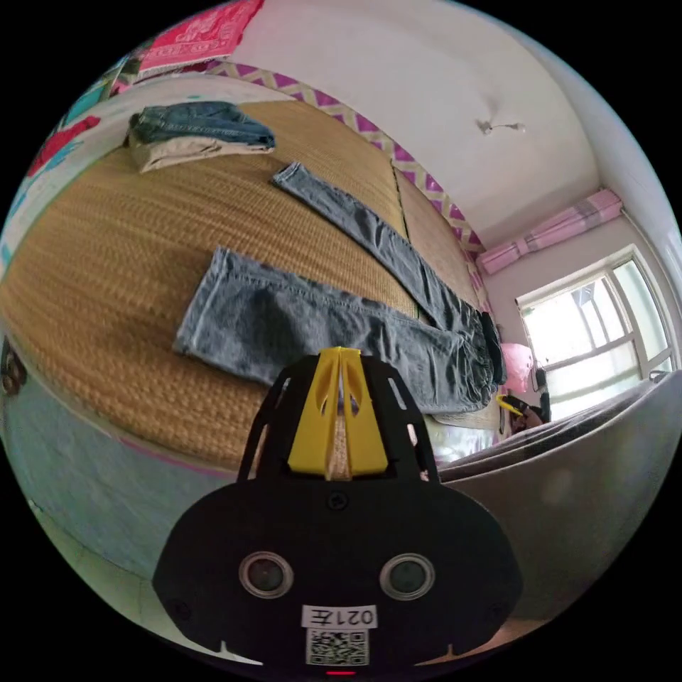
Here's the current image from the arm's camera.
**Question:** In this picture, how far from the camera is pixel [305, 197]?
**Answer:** The depth is 0.433 m.

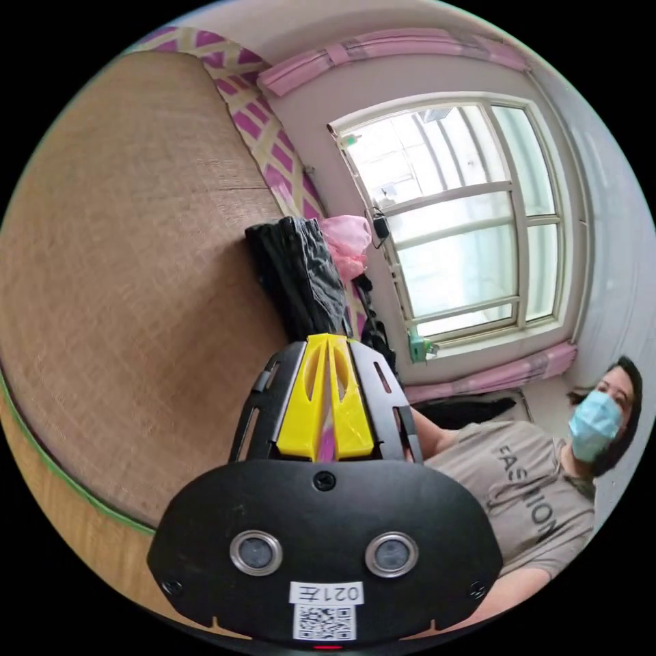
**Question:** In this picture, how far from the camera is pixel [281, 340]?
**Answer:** The depth is 0.478 m.

